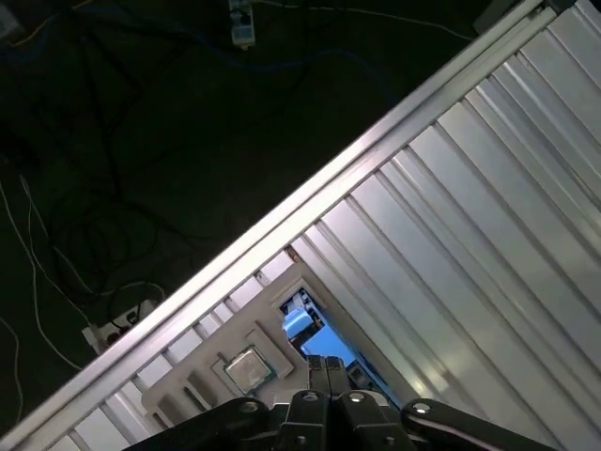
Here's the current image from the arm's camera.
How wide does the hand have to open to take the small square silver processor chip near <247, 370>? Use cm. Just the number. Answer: 3
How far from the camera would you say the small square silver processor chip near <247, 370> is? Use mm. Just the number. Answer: 348
